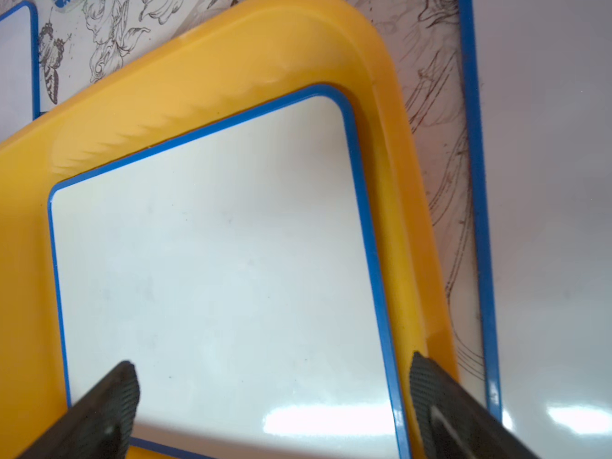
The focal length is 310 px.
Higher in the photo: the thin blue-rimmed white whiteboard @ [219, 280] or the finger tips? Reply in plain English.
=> In the photo, the thin blue-rimmed white whiteboard @ [219, 280] appears higher than the finger tips.
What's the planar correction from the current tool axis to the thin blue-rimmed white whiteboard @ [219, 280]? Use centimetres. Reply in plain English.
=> Shift 4.0 centimetres left and 5.3 centimetres down.
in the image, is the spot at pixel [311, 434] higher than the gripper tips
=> No.
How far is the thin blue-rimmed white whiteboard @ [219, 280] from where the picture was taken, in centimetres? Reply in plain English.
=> About 21.6 centimetres from the camera.
